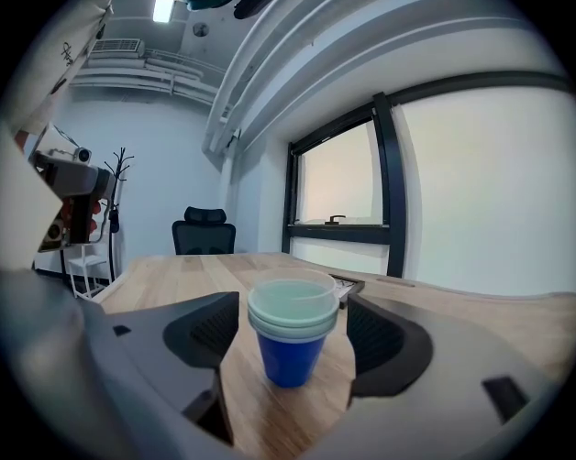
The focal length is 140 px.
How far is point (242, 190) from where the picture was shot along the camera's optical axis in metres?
1.583

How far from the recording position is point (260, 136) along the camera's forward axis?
1.295m

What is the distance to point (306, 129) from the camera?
1061 millimetres

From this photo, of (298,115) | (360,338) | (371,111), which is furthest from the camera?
(298,115)

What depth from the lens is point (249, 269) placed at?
47.2 cm

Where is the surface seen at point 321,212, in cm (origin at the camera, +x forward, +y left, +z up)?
(107.2, -26.4, 14.1)

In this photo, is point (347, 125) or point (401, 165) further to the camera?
point (347, 125)

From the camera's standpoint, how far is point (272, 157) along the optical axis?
1.189 m

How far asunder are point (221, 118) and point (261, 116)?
69.7 cm

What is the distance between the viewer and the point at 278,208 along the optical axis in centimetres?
124.8

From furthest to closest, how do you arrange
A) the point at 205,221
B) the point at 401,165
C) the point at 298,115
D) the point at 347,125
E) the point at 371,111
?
the point at 205,221 → the point at 298,115 → the point at 347,125 → the point at 371,111 → the point at 401,165

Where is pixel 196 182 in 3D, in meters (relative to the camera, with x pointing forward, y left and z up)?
(1.699, 1.287, 0.663)

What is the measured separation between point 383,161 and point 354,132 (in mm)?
382

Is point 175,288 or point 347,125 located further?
point 347,125

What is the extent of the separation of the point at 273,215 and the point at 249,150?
950 mm

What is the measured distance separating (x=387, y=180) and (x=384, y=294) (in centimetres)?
59.8

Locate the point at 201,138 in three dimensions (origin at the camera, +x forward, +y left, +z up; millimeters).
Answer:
(1651, 1295, 1359)

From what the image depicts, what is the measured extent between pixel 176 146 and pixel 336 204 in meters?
2.198

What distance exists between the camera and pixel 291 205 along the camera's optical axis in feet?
4.162

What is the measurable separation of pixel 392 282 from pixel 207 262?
0.666 m

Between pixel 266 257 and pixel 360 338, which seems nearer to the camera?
pixel 360 338

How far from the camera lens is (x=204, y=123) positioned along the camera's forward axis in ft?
5.393

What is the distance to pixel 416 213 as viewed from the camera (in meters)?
0.561
